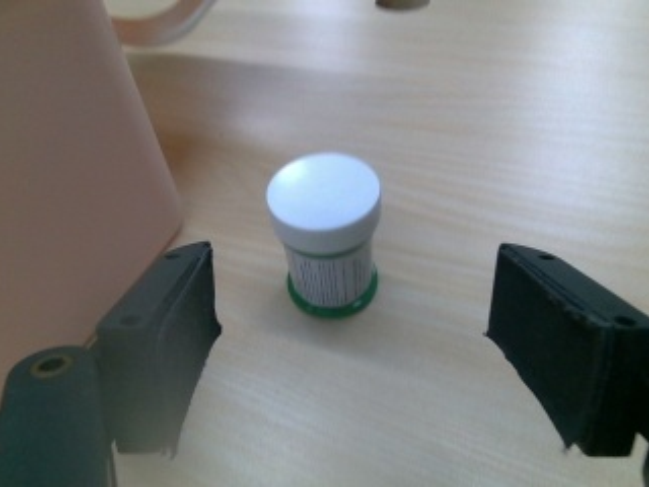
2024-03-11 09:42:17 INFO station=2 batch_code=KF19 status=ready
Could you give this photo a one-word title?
Reach
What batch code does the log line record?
KF19
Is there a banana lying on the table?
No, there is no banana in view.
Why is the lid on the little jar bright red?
The lid on the little jar is actually white, not red.
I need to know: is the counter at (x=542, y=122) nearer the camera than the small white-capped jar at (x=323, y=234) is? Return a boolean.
false
